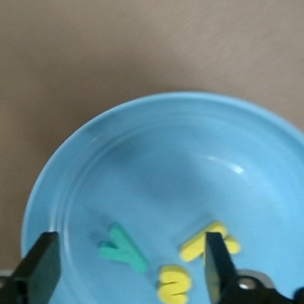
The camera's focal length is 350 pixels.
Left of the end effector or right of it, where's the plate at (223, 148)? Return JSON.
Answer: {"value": "right"}
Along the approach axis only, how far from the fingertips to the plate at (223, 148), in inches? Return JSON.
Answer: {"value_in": 2.1}
